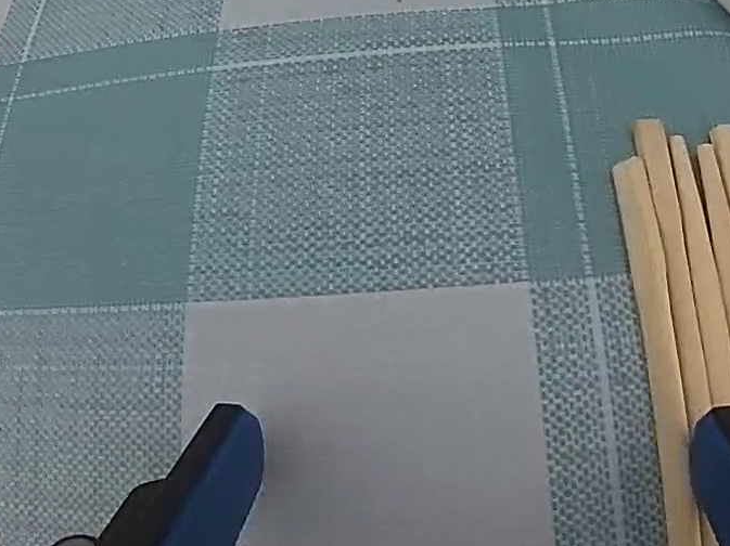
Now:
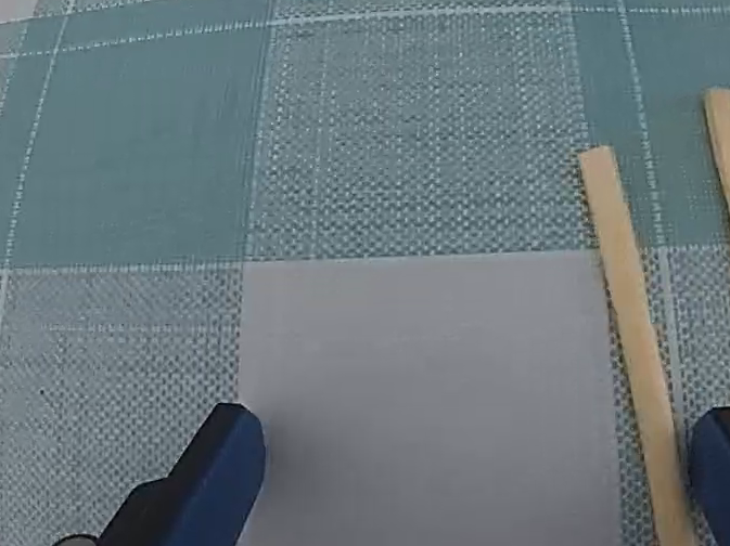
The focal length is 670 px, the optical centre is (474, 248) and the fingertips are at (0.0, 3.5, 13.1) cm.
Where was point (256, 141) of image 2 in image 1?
[197, 185]
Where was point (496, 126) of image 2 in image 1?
[425, 164]
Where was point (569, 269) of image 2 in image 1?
[497, 302]
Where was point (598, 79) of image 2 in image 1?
[527, 113]
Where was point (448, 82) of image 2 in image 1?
[379, 122]
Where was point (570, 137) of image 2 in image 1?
[497, 172]
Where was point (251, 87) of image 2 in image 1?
[194, 131]
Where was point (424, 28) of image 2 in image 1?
[357, 70]
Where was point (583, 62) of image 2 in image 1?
[511, 97]
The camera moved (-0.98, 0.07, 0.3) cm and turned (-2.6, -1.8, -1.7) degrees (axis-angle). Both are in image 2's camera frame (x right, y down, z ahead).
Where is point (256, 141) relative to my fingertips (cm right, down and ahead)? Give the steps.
Same point in image 1: (197, 185)
Lens distortion: too large to triangulate
Depth ≈ 13.6 cm
Right of the camera ≈ -4.6 cm
Down from the camera ≈ -2.3 cm
From the fingertips = (right, down, depth) - fingertips = (-4.6, -2.3, 13.6) - (0.0, 3.5, 13.1) = (-4.6, -5.8, 0.5) cm
Is that point where the fingertips would close? no
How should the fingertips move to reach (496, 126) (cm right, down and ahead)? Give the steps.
Same point in image 1: (425, 164)
Lens distortion: small
Without the rotation = (425, 164) rotated by (2.6, 1.8, 1.7) degrees = (449, 132)
Disparity in x = 449 - 496 = -47 px
Pixels from centre = 449 - 474 = -25 px
Depth = (focal length * move right - pixels from centre * move ahead) / disparity = (670 * (-0.98) - (-25) * 0.3) / (-47) = (-656.6 - (-7.5)) / (-47) = -649.1 / (-47) = 13.8 cm
Right of the camera = (x - centre x) * depth / focal length = (496 - 474) * 13.8 / 670 = 0.5 cm
Down from the camera = (y - centre y) * depth / focal length = (126 - 248) * 13.8 / 670 = -2.5 cm
From the fingertips = (right, down, depth) - fingertips = (0.5, -2.5, 13.8) - (0.0, 3.5, 13.1) = (0.5, -6.0, 0.7) cm
Is that point where the fingertips would close? no
